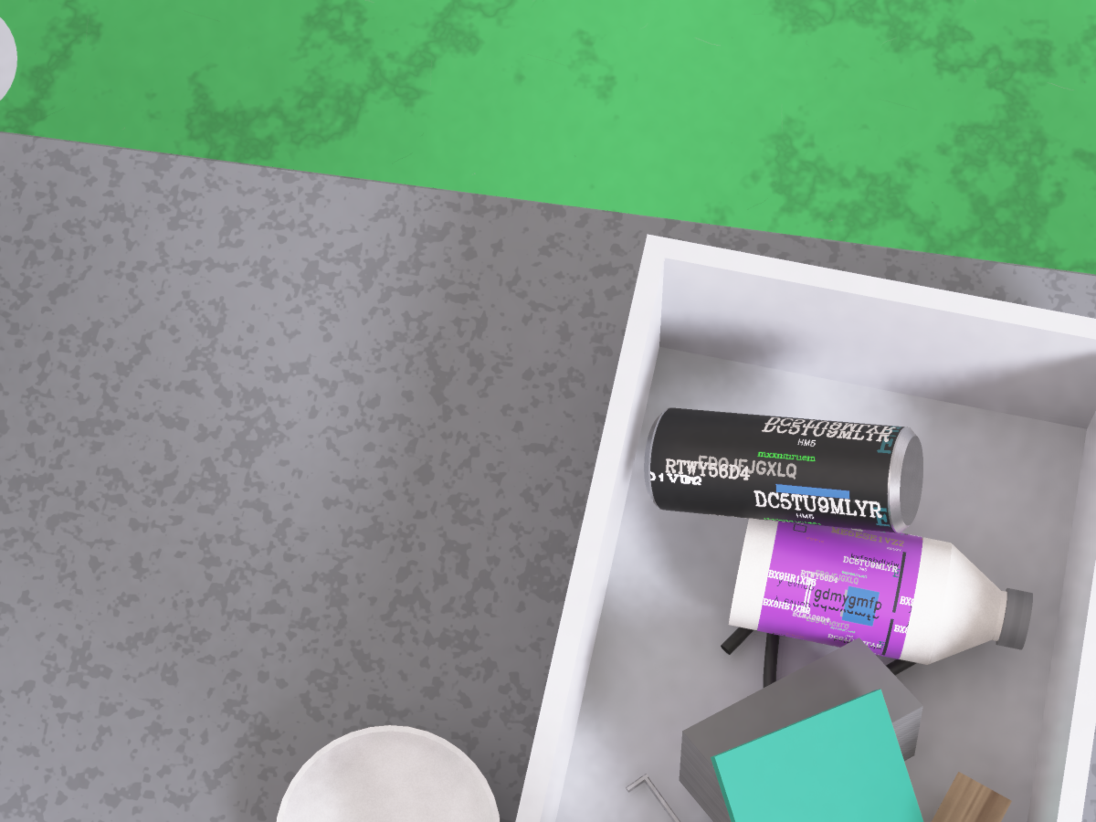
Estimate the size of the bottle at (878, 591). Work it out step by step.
True size ≈ 15.1 cm
Edge pixels: (739, 564), (1029, 621)
Size in the image = √((1029 - 739)² + (621 - 564)²) = 296 px
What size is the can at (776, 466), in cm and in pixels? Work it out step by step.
True size ≈ 14.0 cm
Edge pixels: (644, 454), (922, 481)
Size in the image = √((922 - 644)² + (481 - 454)²) = 279 px
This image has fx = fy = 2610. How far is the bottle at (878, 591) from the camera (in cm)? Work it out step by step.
Depth = focal length · true size / size in the image = 2610 · 15.1 / 296 = 133.1 cm
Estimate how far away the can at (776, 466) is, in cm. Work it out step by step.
Depth = focal length · true size / size in the image = 2610 · 14.0 / 279 = 131.0 cm
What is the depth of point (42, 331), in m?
1.46
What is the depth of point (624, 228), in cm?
147.4
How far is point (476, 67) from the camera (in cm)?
240.9
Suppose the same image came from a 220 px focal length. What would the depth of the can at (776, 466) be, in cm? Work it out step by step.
Depth = focal length · true size / size in the image = 220 · 14.0 / 279 = 11.0 cm
